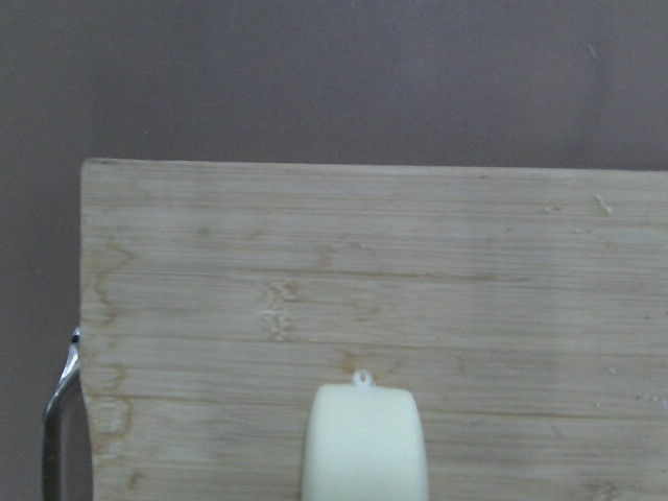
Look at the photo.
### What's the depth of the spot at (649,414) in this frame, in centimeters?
Looks like 16.8 cm.

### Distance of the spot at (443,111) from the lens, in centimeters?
The camera is 18.6 cm from the spot at (443,111).

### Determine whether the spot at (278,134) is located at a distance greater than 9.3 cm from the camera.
Yes

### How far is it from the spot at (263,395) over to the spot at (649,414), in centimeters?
Around 13.6 cm, point to point.

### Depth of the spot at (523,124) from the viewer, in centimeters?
18.5 cm, roughly.

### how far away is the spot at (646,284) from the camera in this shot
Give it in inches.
Roughly 6.6 in.

